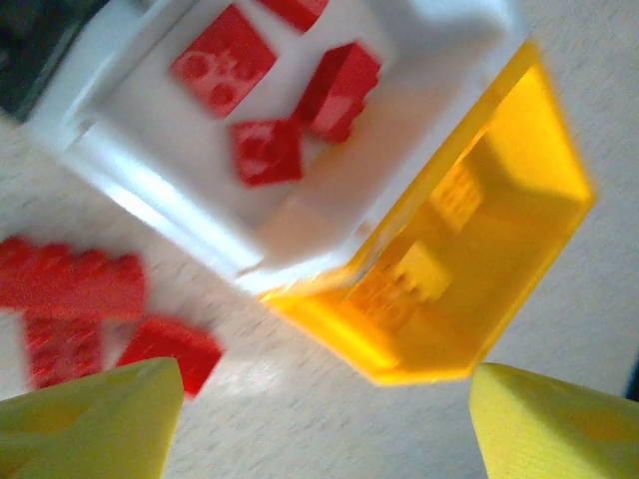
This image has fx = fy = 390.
The side of the image the longer red lego at (47, 281) must move toward to reach the small red plastic brick at (230, 57) is the right.
The side of the image the longer red lego at (47, 281) must move toward to reach the small red lego at (267, 147) is the right.
best vertical move in the frame to get closer to the small red plastic brick at (230, 57): up
